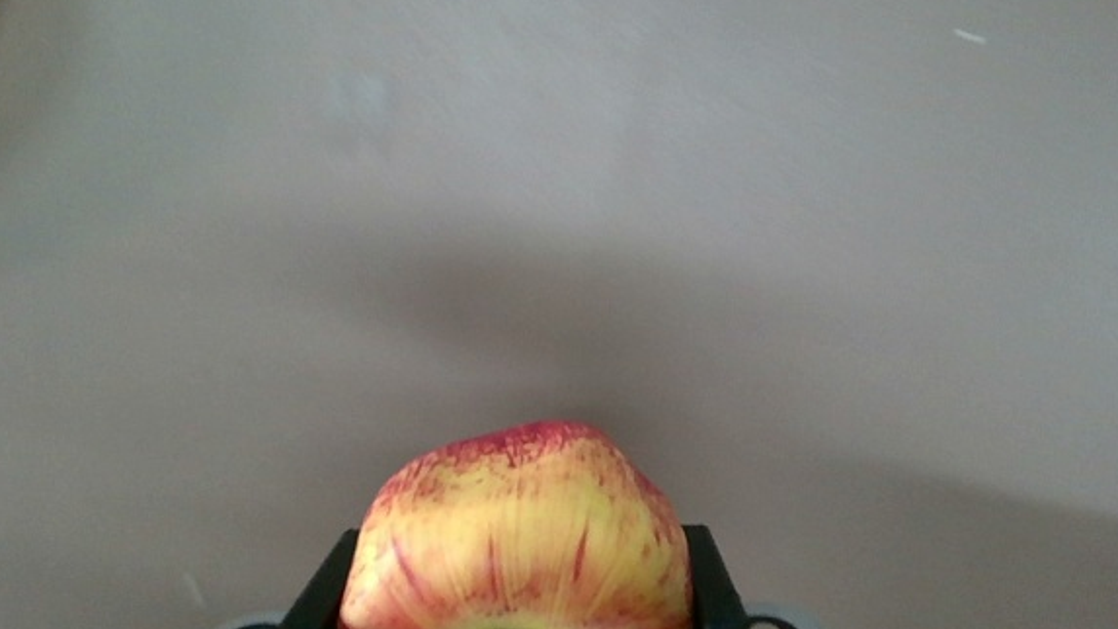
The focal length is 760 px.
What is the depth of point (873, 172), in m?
0.27
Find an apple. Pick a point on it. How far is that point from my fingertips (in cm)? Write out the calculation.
Where the fingertips would meet: at (528, 562), depth ≈ 16.4 cm
Apple: at (516, 604), depth ≈ 11.3 cm
Ahead = object depth - fingertip depth = 11.3 - 16.4 = -5.1 cm
Right of the fingertips ≈ 0.1 cm
Down from the fingertips ≈ -1.3 cm
Straight-line distance = √(ahead² + right² + down²) = √((-5.1)² + 0.1² + (-1.3)²) = 5.3 cm
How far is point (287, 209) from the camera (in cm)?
26.6
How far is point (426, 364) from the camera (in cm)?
27.5
